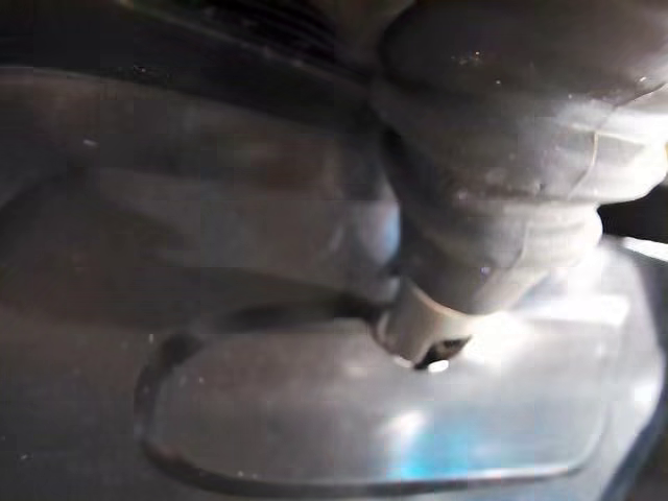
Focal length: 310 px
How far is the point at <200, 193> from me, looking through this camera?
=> 4.0 inches
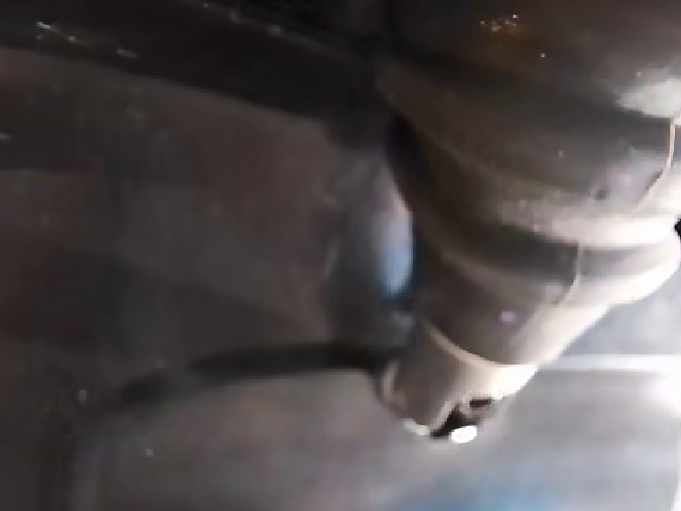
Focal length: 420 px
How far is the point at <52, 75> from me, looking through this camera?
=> 2.8 inches
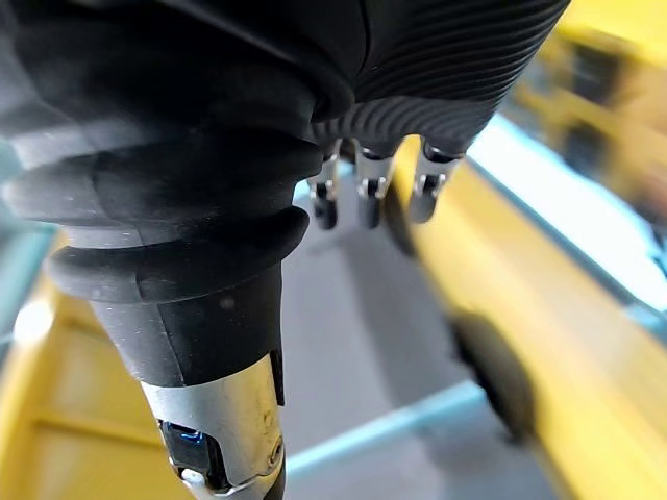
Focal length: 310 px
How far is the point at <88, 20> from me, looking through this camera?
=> 1.4 inches
